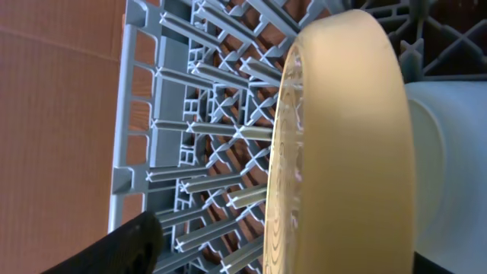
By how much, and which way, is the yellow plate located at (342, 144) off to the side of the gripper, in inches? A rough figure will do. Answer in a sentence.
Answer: The left-right offset of the yellow plate located at (342, 144) with respect to the end effector is 1 in right.
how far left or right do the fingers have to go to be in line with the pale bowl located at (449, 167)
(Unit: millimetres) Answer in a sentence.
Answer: Seen from the wrist camera, the pale bowl located at (449, 167) is offset from the fingertips by 77 mm right.
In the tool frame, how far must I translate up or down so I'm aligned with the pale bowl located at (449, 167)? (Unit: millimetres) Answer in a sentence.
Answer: The up/down offset of the pale bowl located at (449, 167) from the tool axis, in the gripper's frame, is 22 mm up.
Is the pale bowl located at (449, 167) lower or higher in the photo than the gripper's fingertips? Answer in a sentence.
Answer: The pale bowl located at (449, 167) is higher in the photo.
